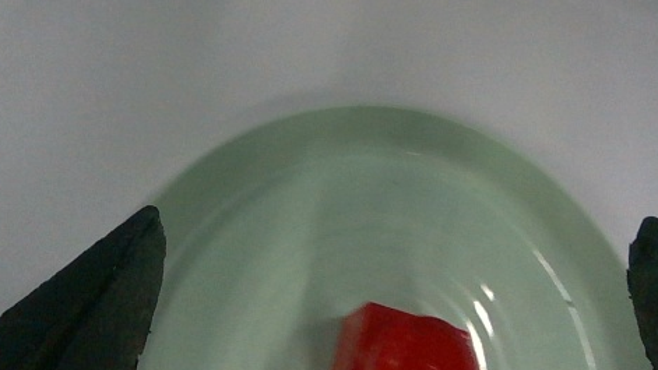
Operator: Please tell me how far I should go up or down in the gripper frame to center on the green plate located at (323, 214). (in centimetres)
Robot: Down: 6.1cm
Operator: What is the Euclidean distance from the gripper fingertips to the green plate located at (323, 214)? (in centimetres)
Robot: Approx. 9.7cm
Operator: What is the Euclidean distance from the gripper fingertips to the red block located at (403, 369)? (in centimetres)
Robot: Approx. 4.7cm
